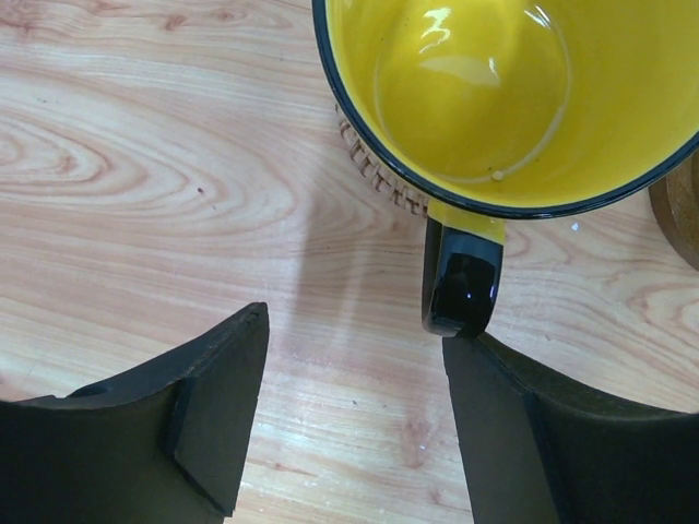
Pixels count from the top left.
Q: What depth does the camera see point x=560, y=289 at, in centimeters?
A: around 18.1 cm
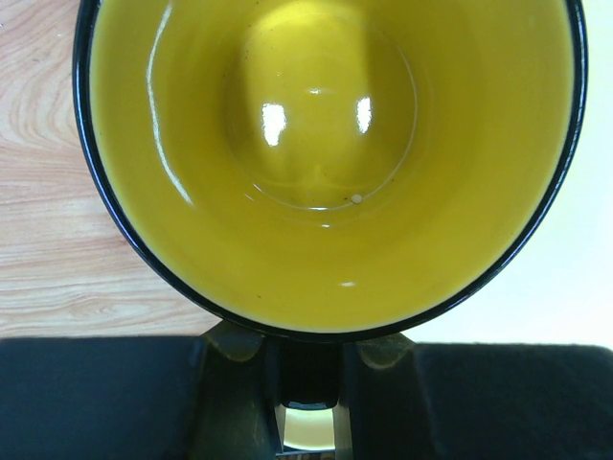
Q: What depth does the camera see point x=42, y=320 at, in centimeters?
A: around 17.5 cm
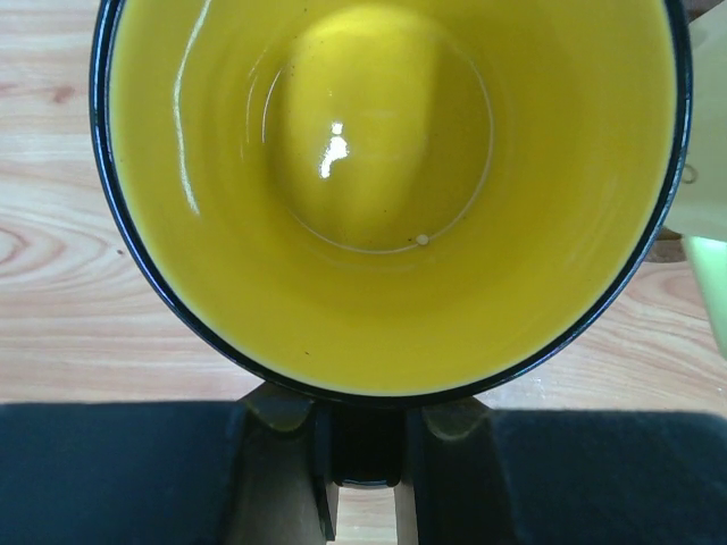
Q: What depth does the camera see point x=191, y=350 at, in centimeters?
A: around 20.4 cm
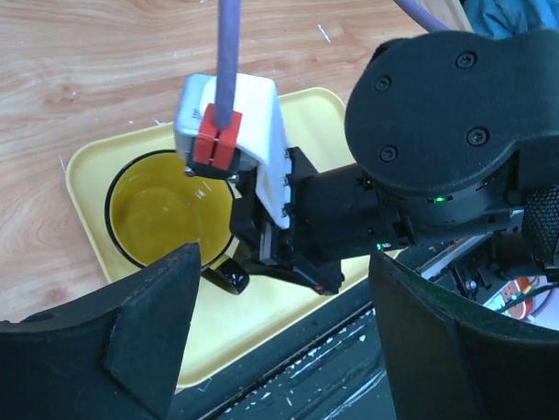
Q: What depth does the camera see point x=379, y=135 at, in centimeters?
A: around 11.9 cm
